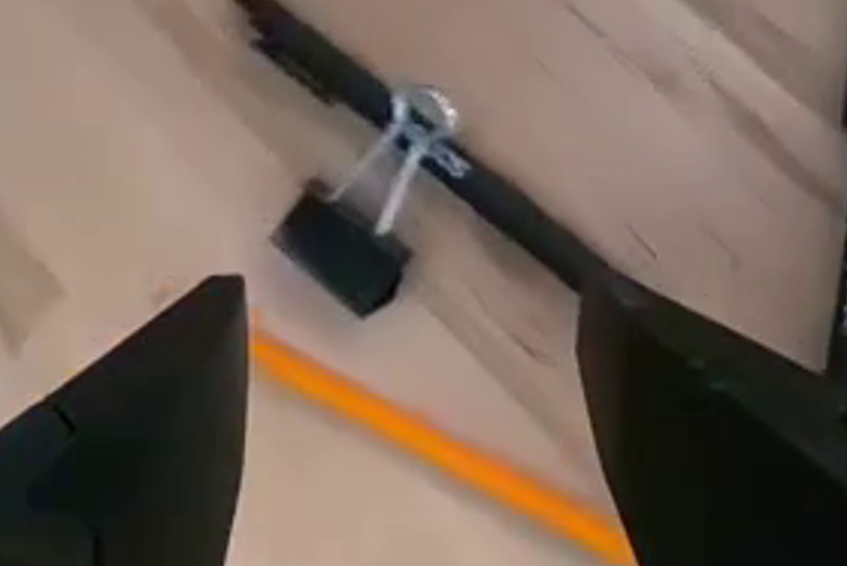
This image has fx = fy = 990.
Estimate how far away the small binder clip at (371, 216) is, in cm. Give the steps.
True size ≈ 5.1 cm
Opposite edges: (318, 277), (456, 121)
Apparent size = √((456 − 318)² + (277 − 121)²) = 208 px
Distance = focal length × true size / apparent size = 990 × 5.1 / 208 = 24.3 cm
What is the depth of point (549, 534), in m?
0.230
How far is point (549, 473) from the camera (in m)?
0.230
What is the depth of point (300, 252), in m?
0.246
